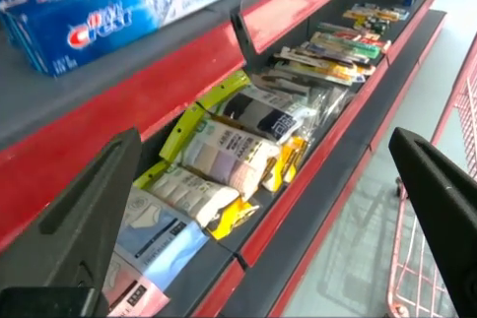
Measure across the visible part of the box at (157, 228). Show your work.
Physical size ≈ 11.5 cm
Endpoints: (129, 262), (174, 208)
Size in pixels = √((174 − 129)² + (262 − 208)²) = 70 px
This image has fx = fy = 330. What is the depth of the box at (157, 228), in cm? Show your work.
Distance = focal length × physical size ÷ size in pixels = 330 × 11.5 ÷ 70 = 54.2 cm
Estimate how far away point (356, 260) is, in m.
1.109
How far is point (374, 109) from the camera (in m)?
1.464
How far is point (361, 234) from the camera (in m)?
1.180
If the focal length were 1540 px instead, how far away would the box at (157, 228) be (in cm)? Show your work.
Distance = focal length × physical size ÷ size in pixels = 1540 × 11.5 ÷ 70 = 253.0 cm
